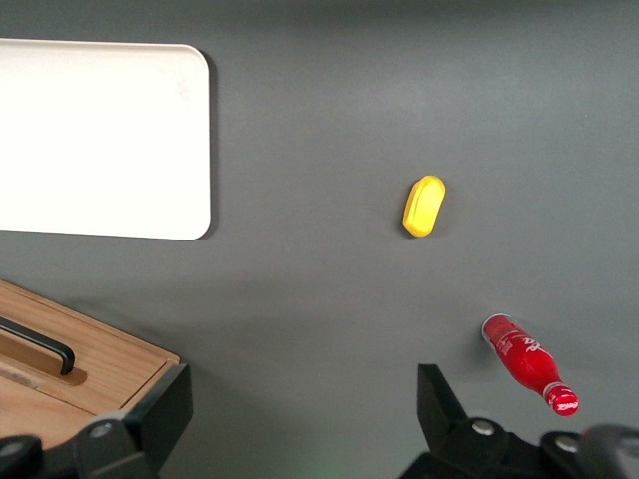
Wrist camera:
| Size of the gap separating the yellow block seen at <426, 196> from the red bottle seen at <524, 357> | 6.4 inches |
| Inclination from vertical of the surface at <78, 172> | 90 degrees |
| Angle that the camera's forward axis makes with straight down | 11 degrees |
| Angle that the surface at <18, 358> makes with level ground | 87 degrees |
